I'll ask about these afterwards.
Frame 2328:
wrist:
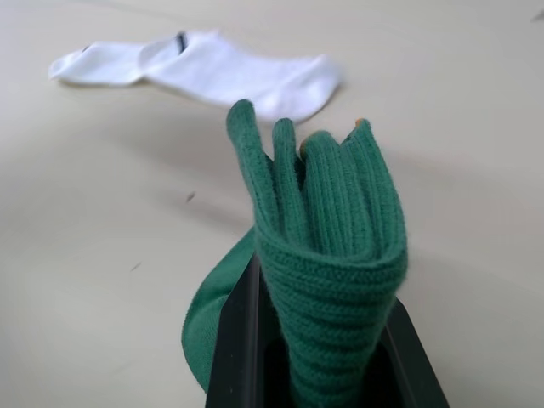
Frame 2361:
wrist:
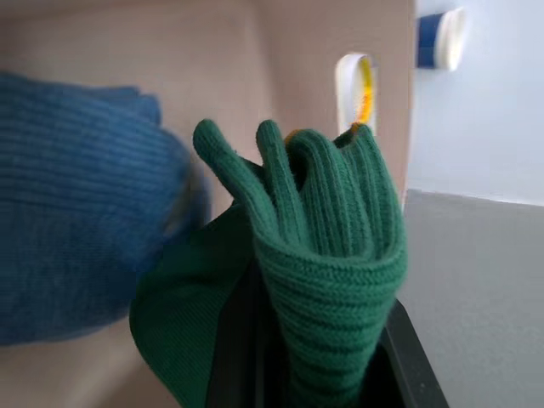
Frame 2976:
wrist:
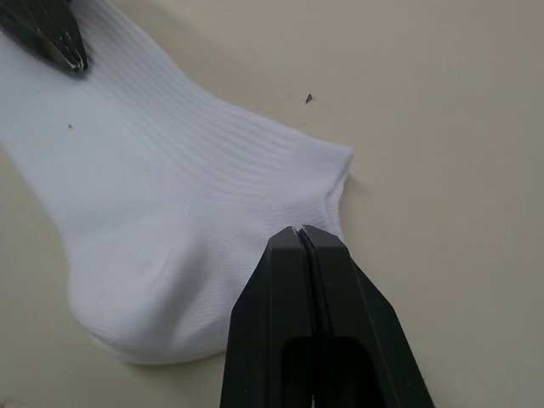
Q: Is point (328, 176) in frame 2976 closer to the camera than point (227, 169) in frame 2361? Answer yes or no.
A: no
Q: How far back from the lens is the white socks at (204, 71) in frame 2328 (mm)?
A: 327 millimetres
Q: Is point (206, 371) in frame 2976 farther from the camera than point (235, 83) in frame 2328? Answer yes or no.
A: no
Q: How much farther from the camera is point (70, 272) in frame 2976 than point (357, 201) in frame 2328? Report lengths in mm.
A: 39 millimetres
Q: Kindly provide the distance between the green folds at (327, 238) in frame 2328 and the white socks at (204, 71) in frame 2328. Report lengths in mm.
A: 310 millimetres
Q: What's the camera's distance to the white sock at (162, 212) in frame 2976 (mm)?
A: 112 millimetres
